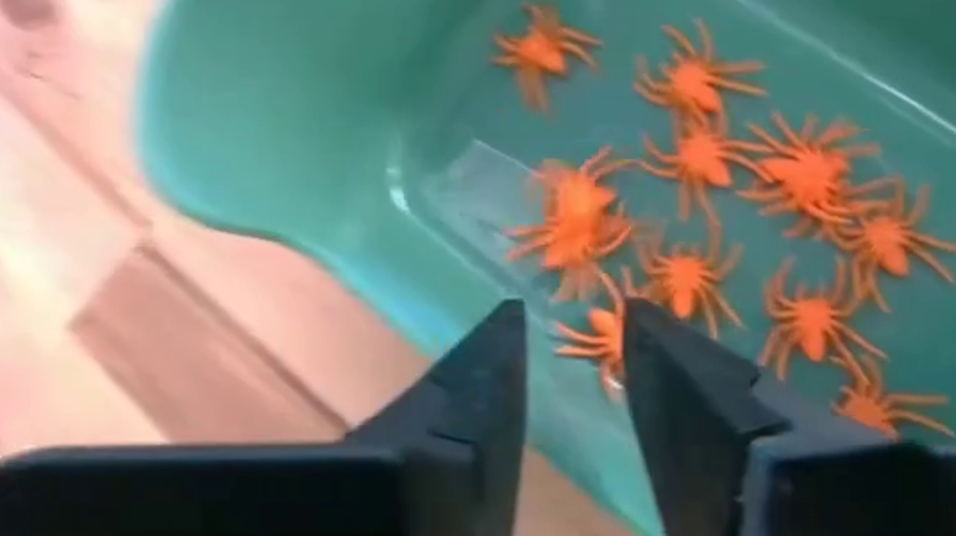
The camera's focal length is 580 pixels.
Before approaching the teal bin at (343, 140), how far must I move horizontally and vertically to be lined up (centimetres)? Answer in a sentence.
Aiming the tool tip at the teal bin without moving forward requires 5.8 cm to the left and 2.3 cm up.

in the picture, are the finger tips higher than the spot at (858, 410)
Yes.

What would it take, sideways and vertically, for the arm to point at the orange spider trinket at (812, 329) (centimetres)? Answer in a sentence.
Relative to where the gripper currently aims, the orange spider trinket at (812, 329) lies 6.2 cm to the right and 2.1 cm down.

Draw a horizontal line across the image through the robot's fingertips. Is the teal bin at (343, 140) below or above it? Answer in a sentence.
The teal bin at (343, 140) appears above the robot's fingertips in the image.

